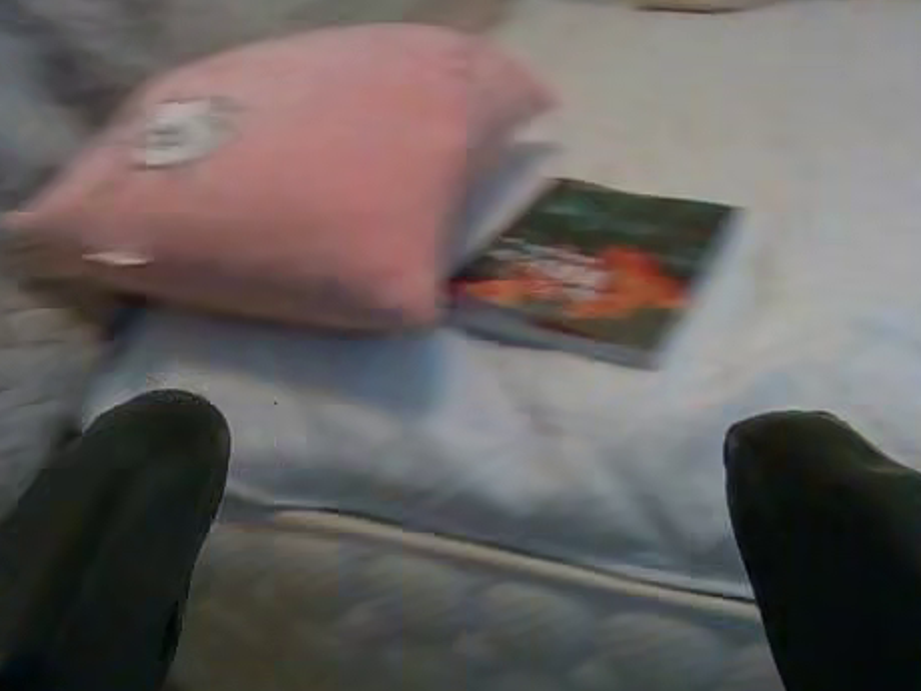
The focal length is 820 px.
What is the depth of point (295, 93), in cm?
52.6
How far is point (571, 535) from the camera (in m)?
0.43
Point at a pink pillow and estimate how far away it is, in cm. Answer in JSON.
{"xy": [287, 167], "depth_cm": 46.6}
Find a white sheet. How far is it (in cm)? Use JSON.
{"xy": [885, 273], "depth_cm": 49.2}
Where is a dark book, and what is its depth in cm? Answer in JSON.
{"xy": [599, 269], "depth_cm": 51.8}
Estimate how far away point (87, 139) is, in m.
0.60
